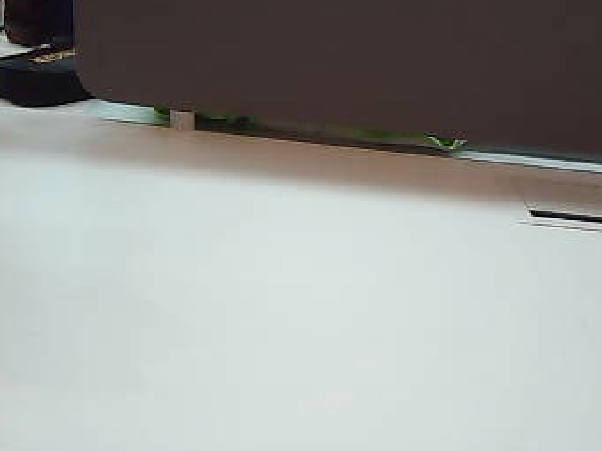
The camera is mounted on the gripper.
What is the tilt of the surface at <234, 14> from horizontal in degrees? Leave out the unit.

87

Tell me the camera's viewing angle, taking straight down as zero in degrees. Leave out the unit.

66

